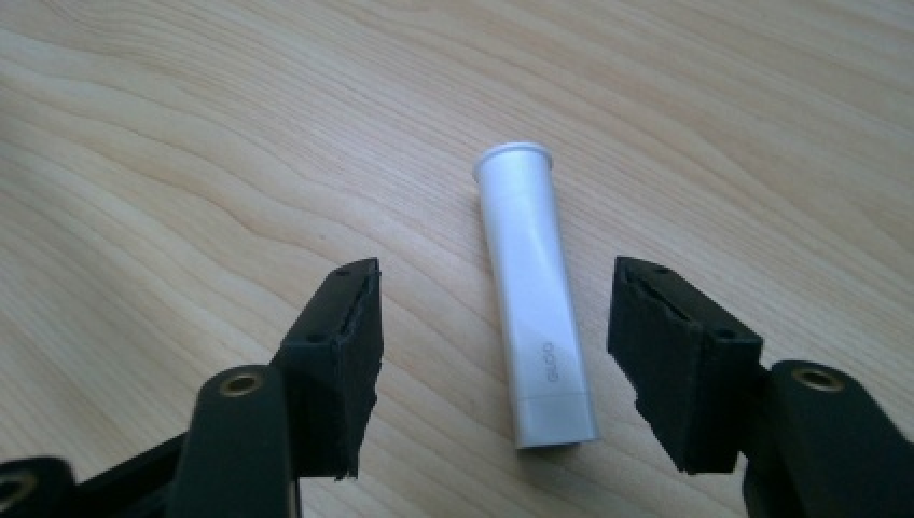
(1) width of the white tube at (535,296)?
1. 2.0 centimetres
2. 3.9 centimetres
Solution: 1.
